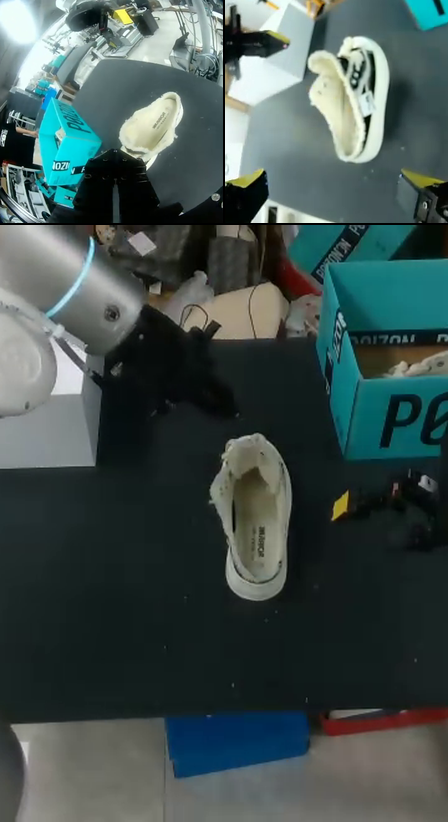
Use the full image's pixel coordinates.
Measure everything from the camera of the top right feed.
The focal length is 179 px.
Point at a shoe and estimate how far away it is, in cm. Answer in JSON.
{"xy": [354, 97], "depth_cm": 26.4}
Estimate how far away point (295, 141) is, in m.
0.474
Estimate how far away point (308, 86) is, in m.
0.514
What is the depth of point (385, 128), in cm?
30.4
